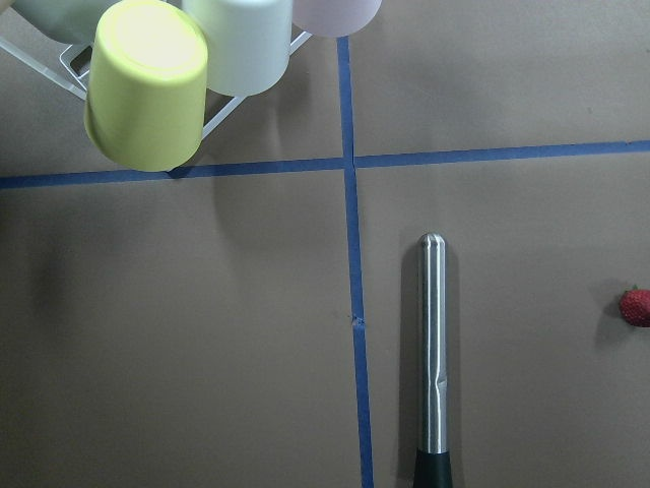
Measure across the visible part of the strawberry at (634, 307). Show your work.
Real size ≈ 3.0 cm
Endpoints: (634, 288), (634, 325)
Apparent size = 325 − 288 = 37 px
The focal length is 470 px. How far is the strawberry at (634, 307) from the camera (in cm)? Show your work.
Depth = focal length × real size / apparent size = 470 × 3.0 / 37 = 38.1 cm
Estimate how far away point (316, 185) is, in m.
0.398
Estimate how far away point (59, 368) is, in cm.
39.6
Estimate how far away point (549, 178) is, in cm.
39.5
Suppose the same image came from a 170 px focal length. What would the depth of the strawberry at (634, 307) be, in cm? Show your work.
Depth = focal length × real size / apparent size = 170 × 3.0 / 37 = 13.8 cm
